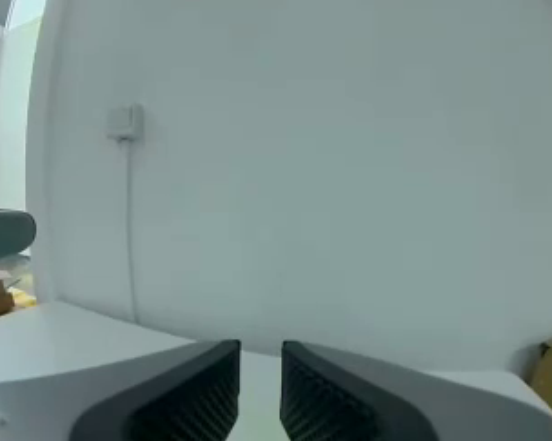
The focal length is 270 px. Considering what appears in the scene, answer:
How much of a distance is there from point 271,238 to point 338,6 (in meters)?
0.547

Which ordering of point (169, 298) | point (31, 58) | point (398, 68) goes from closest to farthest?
point (398, 68) < point (169, 298) < point (31, 58)

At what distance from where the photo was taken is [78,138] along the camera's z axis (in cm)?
62.1

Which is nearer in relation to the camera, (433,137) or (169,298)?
(433,137)

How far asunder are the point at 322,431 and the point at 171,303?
635 millimetres

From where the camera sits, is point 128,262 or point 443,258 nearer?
point 443,258

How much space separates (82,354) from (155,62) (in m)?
0.690

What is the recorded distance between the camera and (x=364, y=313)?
1.916ft

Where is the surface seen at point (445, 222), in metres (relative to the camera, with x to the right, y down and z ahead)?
(0.368, 0.007, 0.544)

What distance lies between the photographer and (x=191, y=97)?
1.885 feet

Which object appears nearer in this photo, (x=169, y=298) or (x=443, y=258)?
(x=443, y=258)

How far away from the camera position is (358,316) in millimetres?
586

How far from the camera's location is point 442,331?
0.570m

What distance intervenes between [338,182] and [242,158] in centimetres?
21.2

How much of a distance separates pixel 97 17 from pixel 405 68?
0.831 m

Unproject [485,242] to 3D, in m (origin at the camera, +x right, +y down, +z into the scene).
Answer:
(0.474, 0.053, 0.539)

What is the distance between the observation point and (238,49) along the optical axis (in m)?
0.547

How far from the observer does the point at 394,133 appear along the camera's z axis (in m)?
0.536

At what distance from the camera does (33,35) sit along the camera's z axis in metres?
0.949

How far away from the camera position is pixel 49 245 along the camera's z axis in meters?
0.661

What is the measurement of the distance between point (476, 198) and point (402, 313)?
0.302 metres

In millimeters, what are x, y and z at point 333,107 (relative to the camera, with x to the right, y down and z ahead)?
(122, -236, 543)

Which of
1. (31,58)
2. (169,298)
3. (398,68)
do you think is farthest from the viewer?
(31,58)
